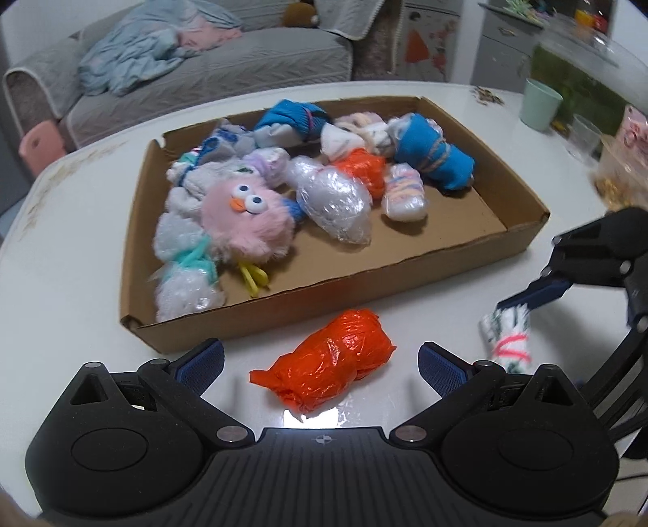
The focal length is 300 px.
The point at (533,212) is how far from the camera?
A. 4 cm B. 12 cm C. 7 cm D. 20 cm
D. 20 cm
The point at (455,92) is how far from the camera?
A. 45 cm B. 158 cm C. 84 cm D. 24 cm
A. 45 cm
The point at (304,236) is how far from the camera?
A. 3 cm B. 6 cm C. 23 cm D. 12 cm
C. 23 cm
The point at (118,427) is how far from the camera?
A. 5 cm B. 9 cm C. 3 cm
A. 5 cm
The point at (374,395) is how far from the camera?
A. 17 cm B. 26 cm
A. 17 cm
